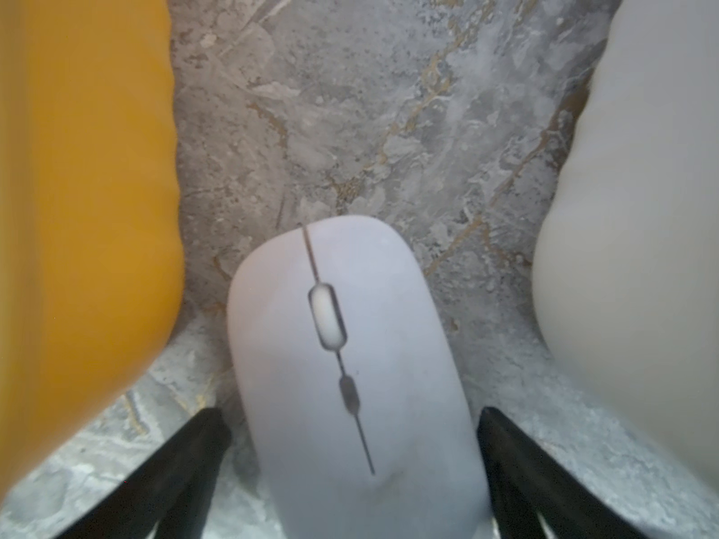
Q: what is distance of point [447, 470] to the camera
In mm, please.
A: 79 mm
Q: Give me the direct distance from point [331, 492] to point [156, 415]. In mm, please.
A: 63 mm
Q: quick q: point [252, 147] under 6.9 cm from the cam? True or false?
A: false
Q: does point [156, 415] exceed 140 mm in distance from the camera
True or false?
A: false
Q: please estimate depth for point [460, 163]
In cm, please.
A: 9.9 cm
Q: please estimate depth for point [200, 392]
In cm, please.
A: 9.8 cm
